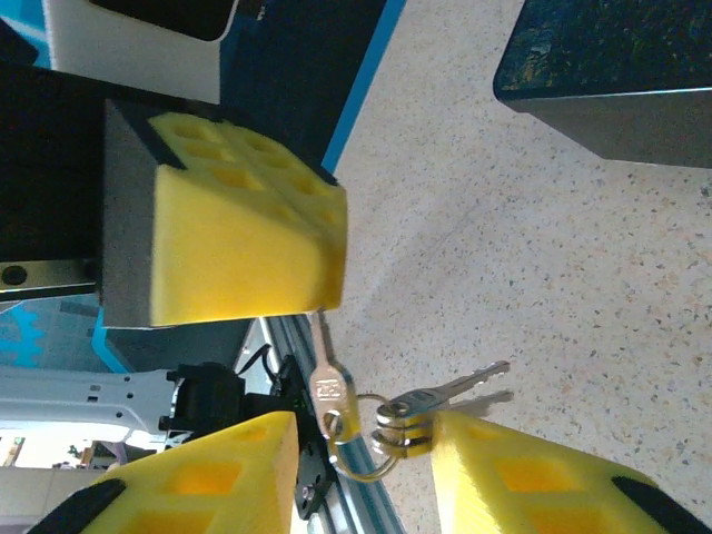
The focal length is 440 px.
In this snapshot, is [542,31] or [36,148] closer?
[36,148]

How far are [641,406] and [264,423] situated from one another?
0.193 metres

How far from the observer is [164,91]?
0.446 ft

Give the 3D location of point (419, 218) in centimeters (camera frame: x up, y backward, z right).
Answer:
(4.8, -39.9, 5.7)

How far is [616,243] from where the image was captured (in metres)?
0.231

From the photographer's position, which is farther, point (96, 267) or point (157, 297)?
point (96, 267)

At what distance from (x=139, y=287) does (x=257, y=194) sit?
33 millimetres

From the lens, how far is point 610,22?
16.4 cm

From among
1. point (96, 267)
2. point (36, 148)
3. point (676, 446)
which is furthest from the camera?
point (676, 446)

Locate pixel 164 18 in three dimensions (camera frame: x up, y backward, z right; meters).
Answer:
(0.071, -0.121, -0.054)

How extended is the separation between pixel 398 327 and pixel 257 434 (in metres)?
0.313

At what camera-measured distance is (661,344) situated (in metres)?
0.199

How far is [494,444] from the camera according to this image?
0.074 metres

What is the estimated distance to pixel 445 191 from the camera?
37.5 centimetres

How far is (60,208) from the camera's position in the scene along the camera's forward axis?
0.396ft

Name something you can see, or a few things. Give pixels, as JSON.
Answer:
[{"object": "key", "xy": [330, 384]}]

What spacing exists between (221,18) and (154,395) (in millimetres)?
374

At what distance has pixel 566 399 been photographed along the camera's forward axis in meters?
0.233
